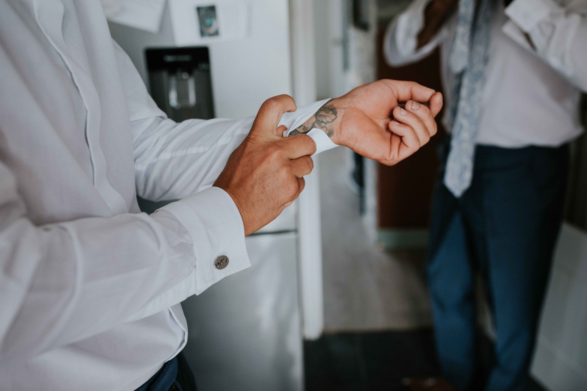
Prompt: How far into the scene is the shirt cuff located at column 212, row 234, counting from the camera (mm)? No need to be exact. Leave out the unit.
Response: 484

Prompt: How far into the scene is the surface at column 347, row 130, counting from the camera (mm)? No need to be exact. Leave out the unit.
Response: 600

Prompt: How far into the scene is the surface at column 142, row 105, counting from the camera (mm)? No need to be exact. Leave out the unit.
Response: 650

Prompt: How far into the scene is the surface at column 171, row 270, counting from the camera (mm)? No need to be exact. Leave out the unit.
Response: 452

Prompt: How far into the scene is the surface at column 111, row 111, counting from the camera (mm)? No need to be exact. Leave out the unit.
Response: 548

Prompt: Please give distance of the surface at column 171, row 270 from the shirt cuff located at column 212, row 234. [mm] No need to be exact. Leave out the unit.
Response: 61

